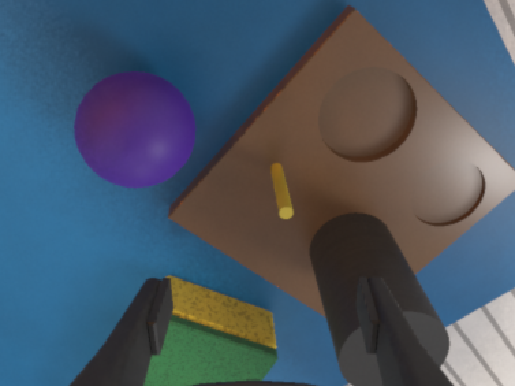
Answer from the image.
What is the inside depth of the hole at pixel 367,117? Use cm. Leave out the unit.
0.6
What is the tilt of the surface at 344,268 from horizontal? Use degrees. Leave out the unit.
90
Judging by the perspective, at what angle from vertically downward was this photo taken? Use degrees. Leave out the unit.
30
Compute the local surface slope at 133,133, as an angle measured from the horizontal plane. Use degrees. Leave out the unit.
21
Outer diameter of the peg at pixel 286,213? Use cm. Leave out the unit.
0.5
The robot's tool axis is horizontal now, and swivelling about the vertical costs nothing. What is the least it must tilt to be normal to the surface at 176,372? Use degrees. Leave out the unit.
90
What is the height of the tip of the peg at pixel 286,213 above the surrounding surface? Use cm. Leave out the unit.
3.7
